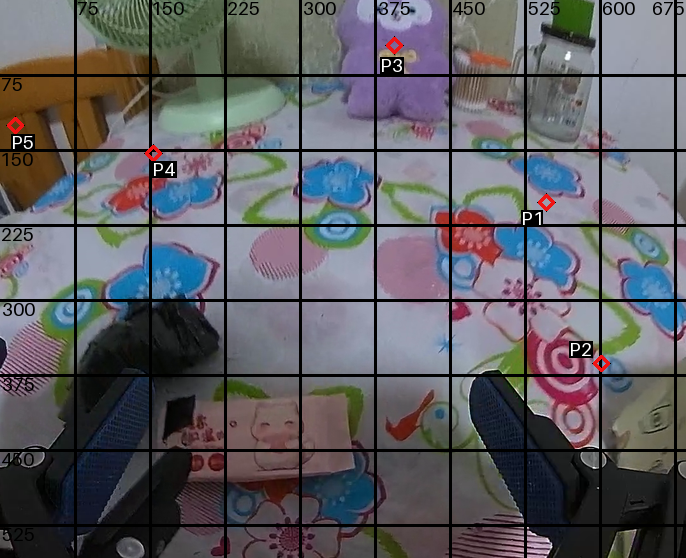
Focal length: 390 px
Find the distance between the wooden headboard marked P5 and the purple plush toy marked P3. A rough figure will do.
77 cm
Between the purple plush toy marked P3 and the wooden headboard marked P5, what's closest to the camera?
the purple plush toy
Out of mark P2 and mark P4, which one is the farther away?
mark P4
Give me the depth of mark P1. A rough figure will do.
32 cm
